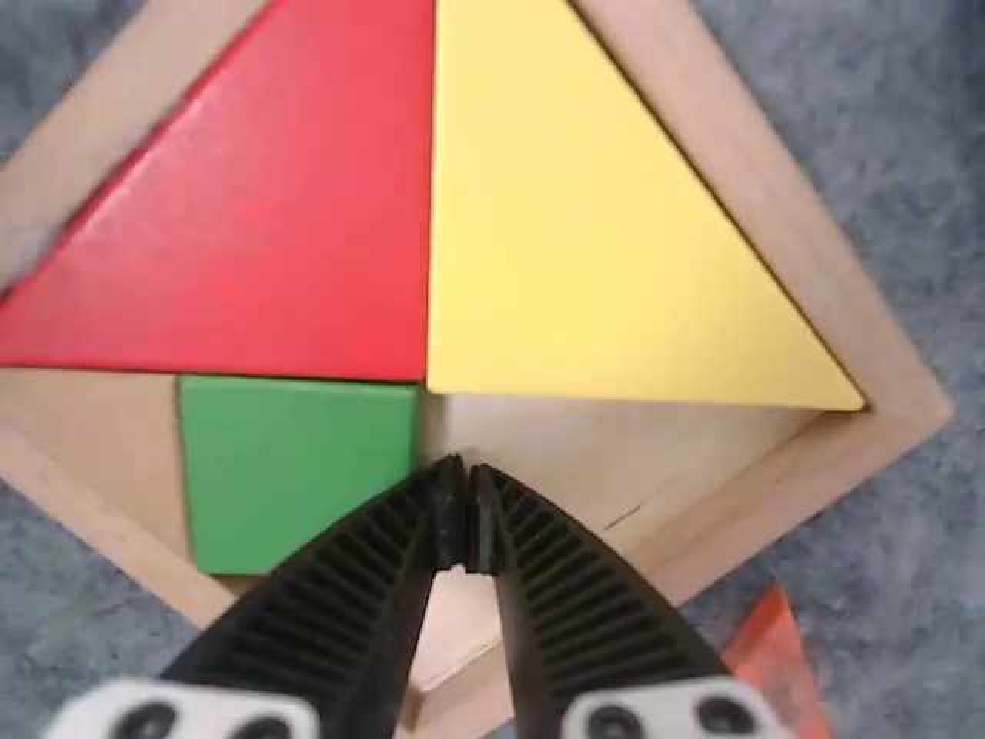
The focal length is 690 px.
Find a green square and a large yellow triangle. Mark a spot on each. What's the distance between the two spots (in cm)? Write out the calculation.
Green square: at (291, 470), depth: about 11.1 cm
Large yellow triangle: at (585, 231), depth: about 10.0 cm
Gap in the image plane: about 5.8 cm
Depth gap = 11.1 - 10.0 = 1.1 cm
Distance = sqrt(gap in the image plane^2 + depth gap^2) = sqrt(5.8^2 + 1.1^2) = 5.9 cm
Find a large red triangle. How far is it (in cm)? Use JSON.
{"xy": [279, 214], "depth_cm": 9.8}
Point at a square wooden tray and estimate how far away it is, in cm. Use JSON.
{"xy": [785, 231], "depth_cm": 10.1}
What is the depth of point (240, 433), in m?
0.11
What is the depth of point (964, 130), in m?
0.10
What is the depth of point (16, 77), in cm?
9.8
